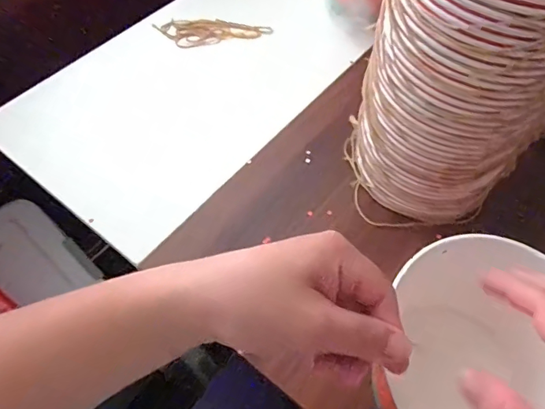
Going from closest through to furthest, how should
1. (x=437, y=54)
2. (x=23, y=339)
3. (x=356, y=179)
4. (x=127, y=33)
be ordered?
(x=23, y=339), (x=437, y=54), (x=356, y=179), (x=127, y=33)

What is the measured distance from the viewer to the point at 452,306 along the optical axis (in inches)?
16.30

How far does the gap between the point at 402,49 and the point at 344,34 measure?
34.2cm

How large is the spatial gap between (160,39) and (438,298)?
19.86 inches

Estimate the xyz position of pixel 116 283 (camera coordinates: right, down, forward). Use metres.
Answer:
(-0.083, 0.042, 0.252)

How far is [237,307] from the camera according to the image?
22.0 centimetres

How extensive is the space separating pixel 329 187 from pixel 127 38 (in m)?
0.360

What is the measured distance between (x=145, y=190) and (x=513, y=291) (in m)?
0.609

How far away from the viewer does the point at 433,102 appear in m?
0.337

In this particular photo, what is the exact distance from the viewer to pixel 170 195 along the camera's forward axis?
738mm

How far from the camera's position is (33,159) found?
620mm

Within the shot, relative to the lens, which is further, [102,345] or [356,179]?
[356,179]

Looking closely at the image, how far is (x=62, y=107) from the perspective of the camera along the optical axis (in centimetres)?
61.6

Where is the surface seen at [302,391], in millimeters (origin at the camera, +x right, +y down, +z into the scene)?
(30, 166, 396)

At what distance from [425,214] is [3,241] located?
33.28 inches

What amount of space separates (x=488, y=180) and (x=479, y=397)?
269 mm

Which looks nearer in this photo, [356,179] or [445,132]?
[445,132]

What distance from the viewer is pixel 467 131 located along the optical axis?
0.349 m

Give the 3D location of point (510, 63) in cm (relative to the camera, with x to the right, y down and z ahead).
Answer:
(16.4, -9.7, 27.7)

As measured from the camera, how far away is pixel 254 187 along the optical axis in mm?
498

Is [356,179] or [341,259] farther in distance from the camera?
[356,179]

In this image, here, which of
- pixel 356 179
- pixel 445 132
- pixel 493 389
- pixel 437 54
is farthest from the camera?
pixel 356 179

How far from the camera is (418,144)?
38.9 centimetres
